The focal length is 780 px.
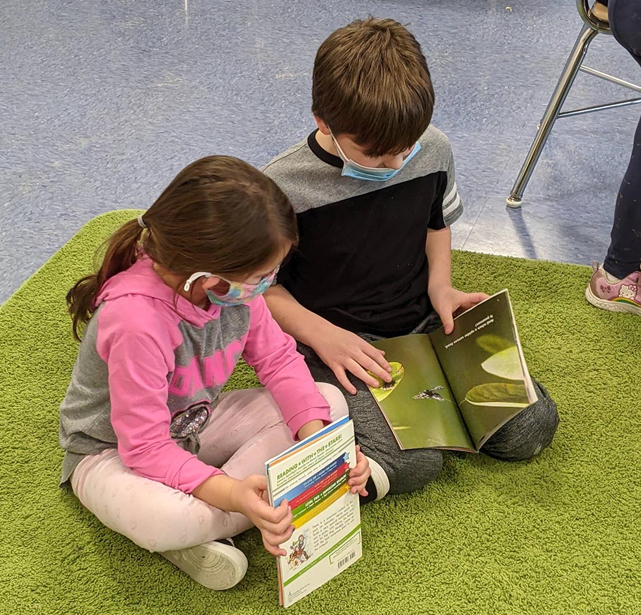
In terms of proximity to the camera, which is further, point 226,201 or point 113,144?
point 113,144

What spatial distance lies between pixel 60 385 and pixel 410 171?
0.68 meters

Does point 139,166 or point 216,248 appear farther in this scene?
point 139,166

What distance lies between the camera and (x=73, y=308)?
99 cm

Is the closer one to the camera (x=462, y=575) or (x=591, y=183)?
(x=462, y=575)

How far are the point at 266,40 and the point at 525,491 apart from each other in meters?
1.76

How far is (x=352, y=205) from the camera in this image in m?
1.15

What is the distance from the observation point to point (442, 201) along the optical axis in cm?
125

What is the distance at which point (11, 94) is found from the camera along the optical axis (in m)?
2.15

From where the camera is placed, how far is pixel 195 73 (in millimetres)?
2277

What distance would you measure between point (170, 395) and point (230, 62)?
5.14 ft

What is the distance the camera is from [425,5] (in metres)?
2.66

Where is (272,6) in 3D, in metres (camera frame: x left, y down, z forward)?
(0.16, -1.02, 2.65)

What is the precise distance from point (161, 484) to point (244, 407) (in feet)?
0.68

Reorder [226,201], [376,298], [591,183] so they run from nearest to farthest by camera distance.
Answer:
1. [226,201]
2. [376,298]
3. [591,183]

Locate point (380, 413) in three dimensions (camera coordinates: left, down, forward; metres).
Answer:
(-0.09, 0.16, 1.15)

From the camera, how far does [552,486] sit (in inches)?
46.8

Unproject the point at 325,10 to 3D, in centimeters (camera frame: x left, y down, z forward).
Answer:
(-2, -100, 262)

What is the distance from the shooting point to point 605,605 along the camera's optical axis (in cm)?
104

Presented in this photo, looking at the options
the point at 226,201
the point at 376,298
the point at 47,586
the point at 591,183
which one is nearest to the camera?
the point at 226,201

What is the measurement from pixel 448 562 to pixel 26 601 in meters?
0.57

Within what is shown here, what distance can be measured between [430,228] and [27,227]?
91 cm

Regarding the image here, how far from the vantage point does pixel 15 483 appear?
116cm
